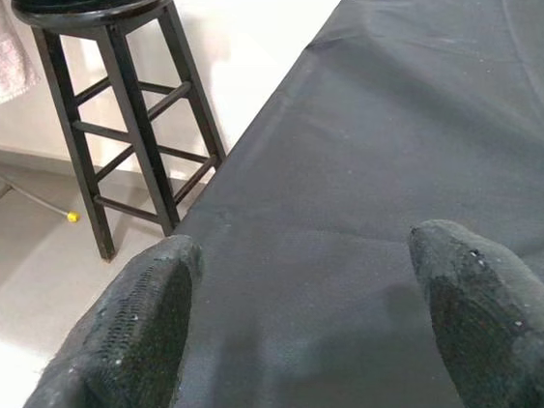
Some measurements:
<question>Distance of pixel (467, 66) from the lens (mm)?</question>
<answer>Pixel (467, 66) sits about 296mm away.</answer>
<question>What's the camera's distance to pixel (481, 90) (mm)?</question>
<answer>Depth: 270mm.</answer>
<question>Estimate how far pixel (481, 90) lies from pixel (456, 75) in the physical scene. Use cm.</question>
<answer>My estimate is 2.6cm.</answer>
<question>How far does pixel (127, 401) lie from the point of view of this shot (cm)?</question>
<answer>Around 6.1cm.</answer>
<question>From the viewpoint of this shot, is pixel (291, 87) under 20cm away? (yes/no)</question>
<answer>no</answer>
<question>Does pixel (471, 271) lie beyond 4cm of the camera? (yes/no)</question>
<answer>yes</answer>
